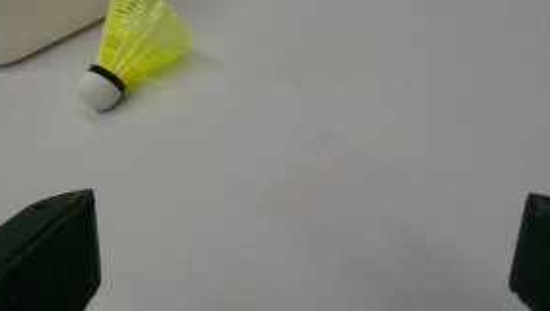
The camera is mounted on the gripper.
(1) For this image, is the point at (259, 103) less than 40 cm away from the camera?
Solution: Yes.
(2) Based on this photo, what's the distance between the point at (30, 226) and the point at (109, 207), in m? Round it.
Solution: 0.17 m.
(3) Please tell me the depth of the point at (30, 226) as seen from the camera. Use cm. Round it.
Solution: 6 cm.
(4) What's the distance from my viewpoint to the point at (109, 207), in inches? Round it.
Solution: 9 in.
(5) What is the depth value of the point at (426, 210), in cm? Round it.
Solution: 20 cm.
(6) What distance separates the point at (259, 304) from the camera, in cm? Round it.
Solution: 18 cm.
